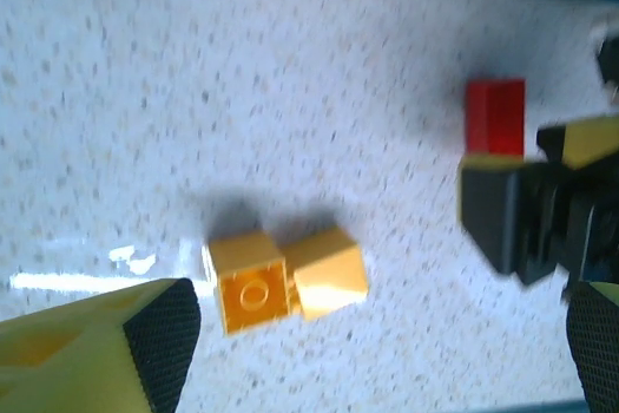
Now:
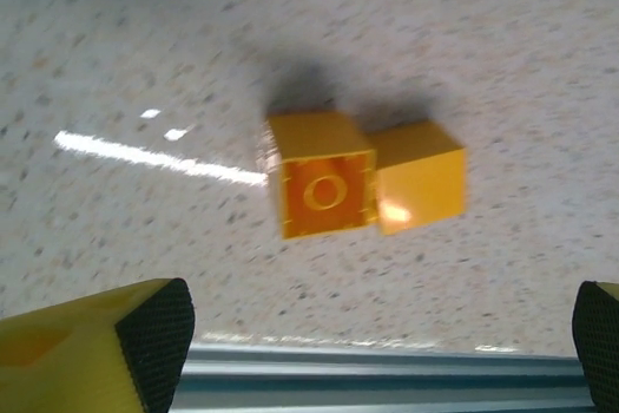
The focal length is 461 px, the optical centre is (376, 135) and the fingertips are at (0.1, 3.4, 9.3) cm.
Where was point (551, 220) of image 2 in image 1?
[455, 286]
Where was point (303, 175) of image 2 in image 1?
[235, 284]
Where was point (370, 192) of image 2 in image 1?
[290, 289]
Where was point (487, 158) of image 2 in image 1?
[389, 246]
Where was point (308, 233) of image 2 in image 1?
[245, 327]
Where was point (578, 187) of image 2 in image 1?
[470, 256]
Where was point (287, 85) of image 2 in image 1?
[222, 217]
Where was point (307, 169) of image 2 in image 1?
[238, 279]
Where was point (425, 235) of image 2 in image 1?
[350, 316]
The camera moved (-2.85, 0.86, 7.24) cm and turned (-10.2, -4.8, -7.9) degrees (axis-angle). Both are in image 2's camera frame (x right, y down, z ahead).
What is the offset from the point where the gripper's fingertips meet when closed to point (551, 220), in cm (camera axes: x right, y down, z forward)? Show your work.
In image 1: (455, 286)
Lens distortion: small
Without the rotation = (455, 286) rotated by (10.2, 4.8, 7.9) degrees = (476, 213)
Parallax in x = 476 - 551 = -75 px
Pixels from centre = 476 - 376 = 100 px
Depth = (focal length * move right - pixels from centre * move ahead) / parallax = (461 * (-2.85) - 100 * 7.24) / (-75) = (-1313.85 - 724) / (-75) = -2037.85 / (-75) = 27.2 cm
Right of the camera = (x - centre x) * depth / focal length = (551 - 376) * 27.2 / 461 = 10.3 cm
Down from the camera = (y - centre y) * depth / focal length = (220 - 135) * 27.2 / 461 = 5.0 cm
Offset = (right, down, depth) - fingertips = (10.3, 5.0, 27.2) - (0.1, 3.4, 9.3) = (10.2, 1.6, 17.9) cm
Between the fingers? no
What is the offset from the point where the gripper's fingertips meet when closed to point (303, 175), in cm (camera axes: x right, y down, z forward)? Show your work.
In image 1: (235, 284)
Lens distortion: small
Without the rotation = (235, 284) rotated by (10.2, 4.8, 7.9) degrees = (268, 179)
Parallax in x = 268 - 303 = -35 px
Pixels from centre = 268 - 376 = -108 px
Depth = (focal length * move right - pixels from centre * move ahead) / parallax = (461 * (-2.85) - (-108) * 7.24) / (-35) = (-1313.85 - (-781.92)) / (-35) = -531.93 / (-35) = 15.2 cm
Right of the camera = (x - centre x) * depth / focal length = (303 - 376) * 15.2 / 461 = -2.4 cm
Down from the camera = (y - centre y) * depth / focal length = (175 - 135) * 15.2 / 461 = 1.3 cm
Offset = (right, down, depth) - fingertips = (-2.4, 1.3, 15.2) - (0.1, 3.4, 9.3) = (-2.5, -2.1, 5.9) cm
Between the fingers? no
